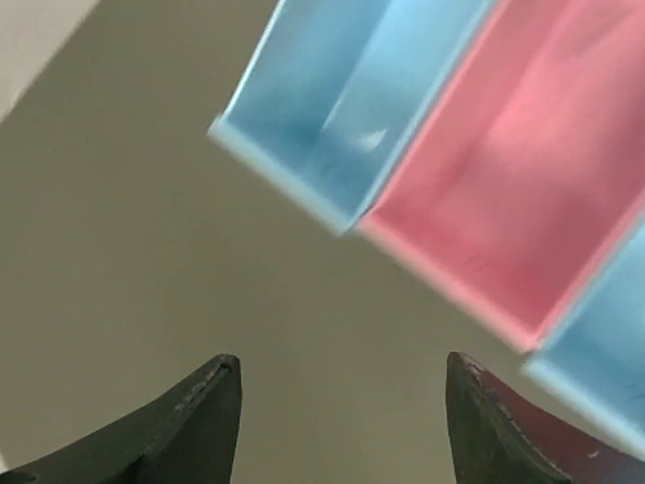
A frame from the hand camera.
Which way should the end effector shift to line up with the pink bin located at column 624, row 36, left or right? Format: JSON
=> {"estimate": "right"}
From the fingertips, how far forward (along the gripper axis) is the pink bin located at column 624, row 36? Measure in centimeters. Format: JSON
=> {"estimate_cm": 14.6}
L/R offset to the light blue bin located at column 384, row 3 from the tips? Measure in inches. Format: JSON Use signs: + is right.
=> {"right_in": 0.7}
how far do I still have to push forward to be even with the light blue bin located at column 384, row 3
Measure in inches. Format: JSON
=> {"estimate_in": 7.6}
